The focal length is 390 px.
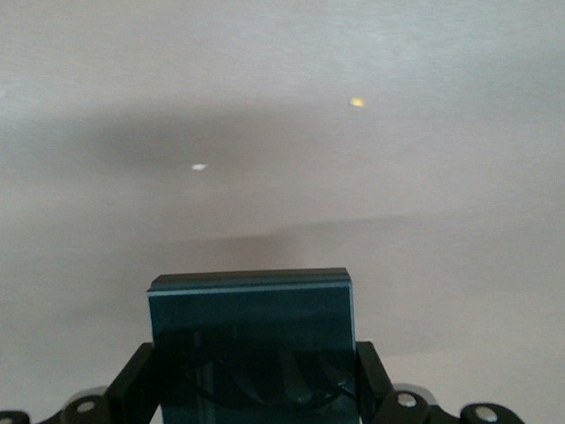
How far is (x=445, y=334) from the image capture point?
0.222 metres

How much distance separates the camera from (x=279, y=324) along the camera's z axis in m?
0.132

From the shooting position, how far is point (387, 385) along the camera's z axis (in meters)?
0.119

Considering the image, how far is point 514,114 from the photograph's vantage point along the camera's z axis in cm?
18.6

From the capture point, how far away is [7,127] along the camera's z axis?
185 millimetres

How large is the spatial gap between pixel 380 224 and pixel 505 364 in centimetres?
11.9

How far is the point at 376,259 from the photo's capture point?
0.208 m

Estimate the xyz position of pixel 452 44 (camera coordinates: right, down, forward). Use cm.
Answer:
(7.7, -7.6, 17.6)

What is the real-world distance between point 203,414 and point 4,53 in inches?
6.97

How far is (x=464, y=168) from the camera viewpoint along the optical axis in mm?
194

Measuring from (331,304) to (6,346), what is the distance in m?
0.200

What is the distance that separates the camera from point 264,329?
0.132 metres

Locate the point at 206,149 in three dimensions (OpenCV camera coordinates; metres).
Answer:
(-0.037, -0.030, 0.189)

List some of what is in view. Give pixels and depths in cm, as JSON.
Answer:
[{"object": "phone", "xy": [251, 357], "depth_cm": 13.4}]

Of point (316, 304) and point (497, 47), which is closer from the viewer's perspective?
point (316, 304)

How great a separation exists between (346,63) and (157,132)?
9.4 cm

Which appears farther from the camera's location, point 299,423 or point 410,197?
point 410,197

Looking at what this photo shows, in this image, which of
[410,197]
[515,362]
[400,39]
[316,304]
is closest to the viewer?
[316,304]
